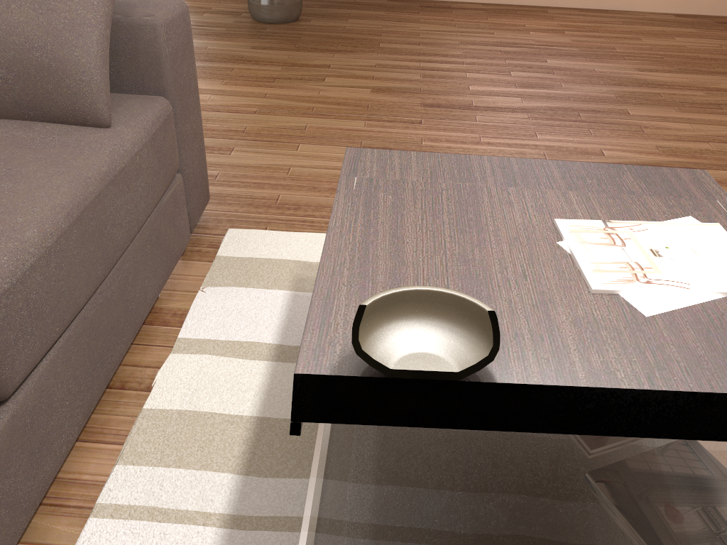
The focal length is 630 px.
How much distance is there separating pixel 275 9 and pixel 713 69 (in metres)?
3.13

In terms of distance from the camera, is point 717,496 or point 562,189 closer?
point 717,496

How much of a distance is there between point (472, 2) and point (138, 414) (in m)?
5.36

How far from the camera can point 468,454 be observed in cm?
113

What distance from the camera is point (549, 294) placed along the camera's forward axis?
1.04 m

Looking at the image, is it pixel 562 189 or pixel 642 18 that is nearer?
pixel 562 189

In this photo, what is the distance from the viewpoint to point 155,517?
1.30 metres

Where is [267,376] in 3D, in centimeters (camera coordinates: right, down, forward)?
(-25, 27, 165)

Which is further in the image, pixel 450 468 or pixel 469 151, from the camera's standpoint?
pixel 469 151

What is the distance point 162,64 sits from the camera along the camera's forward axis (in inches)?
70.7

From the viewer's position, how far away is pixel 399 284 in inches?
41.5

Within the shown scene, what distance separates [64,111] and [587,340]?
1315mm

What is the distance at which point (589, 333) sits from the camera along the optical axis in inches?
37.9

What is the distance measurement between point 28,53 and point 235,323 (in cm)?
86

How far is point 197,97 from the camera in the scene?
2.06m

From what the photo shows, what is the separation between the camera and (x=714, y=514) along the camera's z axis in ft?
3.36

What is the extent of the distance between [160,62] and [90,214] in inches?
25.4

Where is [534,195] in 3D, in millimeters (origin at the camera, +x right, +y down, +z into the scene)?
(366, -164, 1343)

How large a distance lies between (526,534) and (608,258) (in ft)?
1.62

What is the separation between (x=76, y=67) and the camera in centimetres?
150

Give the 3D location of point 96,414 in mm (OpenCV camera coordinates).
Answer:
(-647, 345, 1524)

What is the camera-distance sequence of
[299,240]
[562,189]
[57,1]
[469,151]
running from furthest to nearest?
[469,151] → [299,240] → [57,1] → [562,189]

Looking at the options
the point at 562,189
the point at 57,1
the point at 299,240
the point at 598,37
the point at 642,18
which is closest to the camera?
the point at 562,189
